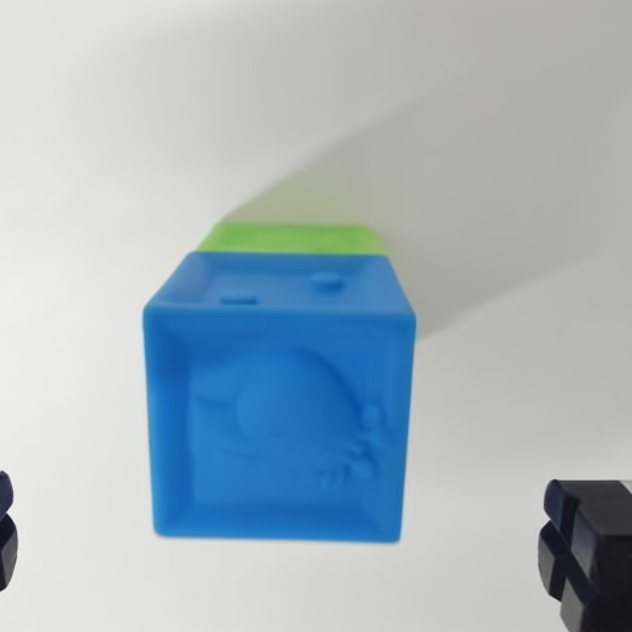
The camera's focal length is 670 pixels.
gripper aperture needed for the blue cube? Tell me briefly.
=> 5.3 centimeters or so.
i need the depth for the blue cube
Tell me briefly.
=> I'd estimate 13.7 centimeters.
